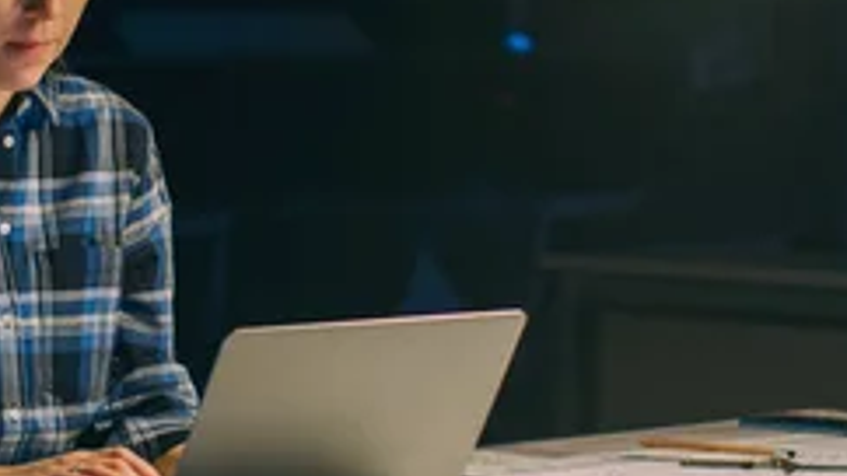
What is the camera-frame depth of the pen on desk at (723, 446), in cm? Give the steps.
Edge pixels: (640, 441), (788, 451)
Actual size across the view ~ 13.9 cm
Apparent size = sqrt((788 - 640)**2 + (451 - 441)**2) = 148 px
Focal length ~ 2910 px
Depth = focal length * actual size / apparent size = 2910 * 13.9 / 148 = 273.3 cm
